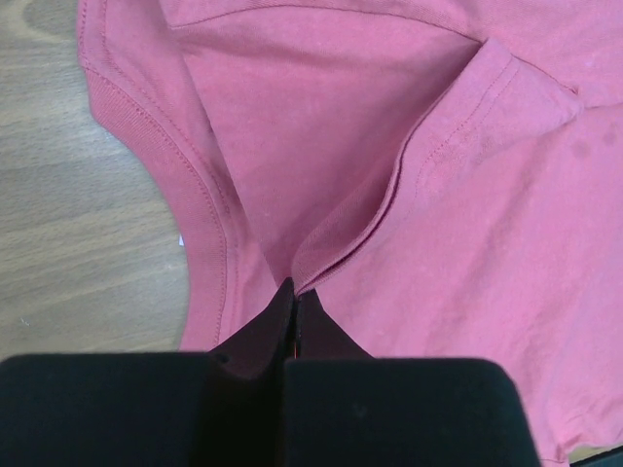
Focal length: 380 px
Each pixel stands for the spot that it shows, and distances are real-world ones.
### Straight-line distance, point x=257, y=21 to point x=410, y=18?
Going straight from point x=257, y=21 to point x=410, y=18 covers 79 millimeters.

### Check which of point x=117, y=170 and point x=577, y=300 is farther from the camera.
Of point x=117, y=170 and point x=577, y=300, the one with the larger depth is point x=577, y=300.

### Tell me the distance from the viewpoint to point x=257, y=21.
In camera coordinates, point x=257, y=21 has a depth of 177 millimeters.

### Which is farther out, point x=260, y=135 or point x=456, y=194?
Out of point x=260, y=135 and point x=456, y=194, the one further from the camera is point x=456, y=194.

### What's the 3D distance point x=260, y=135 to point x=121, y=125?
The distance from point x=260, y=135 to point x=121, y=125 is 68 millimeters.

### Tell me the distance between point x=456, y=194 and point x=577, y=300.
The Euclidean distance from point x=456, y=194 to point x=577, y=300 measures 133 millimeters.

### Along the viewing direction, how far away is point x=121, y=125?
Relative to the camera, point x=121, y=125 sits at a depth of 187 millimeters.

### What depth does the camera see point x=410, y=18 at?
Point x=410, y=18 is at a depth of 195 millimeters.

